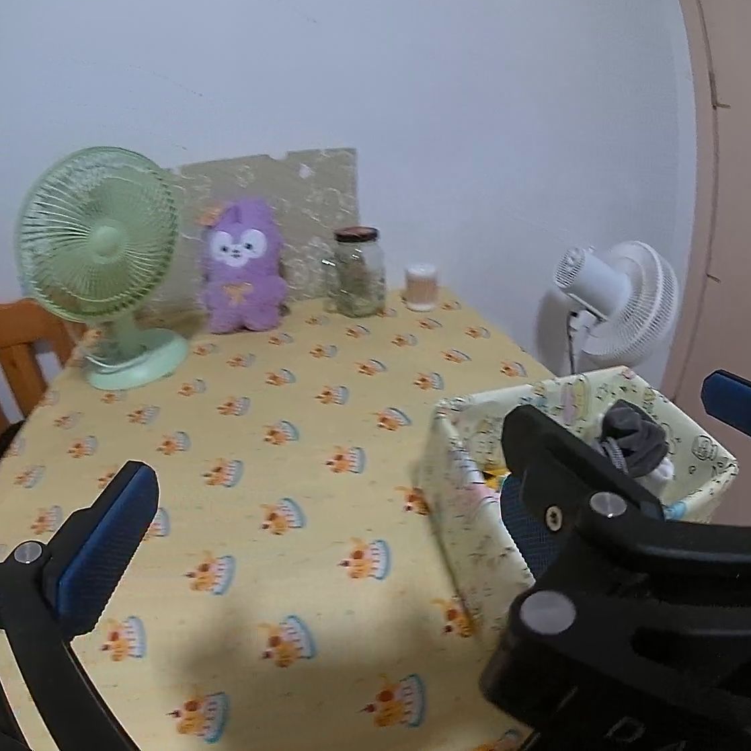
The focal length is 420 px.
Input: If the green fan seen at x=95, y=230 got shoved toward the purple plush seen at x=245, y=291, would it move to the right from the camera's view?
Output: Yes.
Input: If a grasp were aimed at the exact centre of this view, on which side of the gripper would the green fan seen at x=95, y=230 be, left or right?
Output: Left.
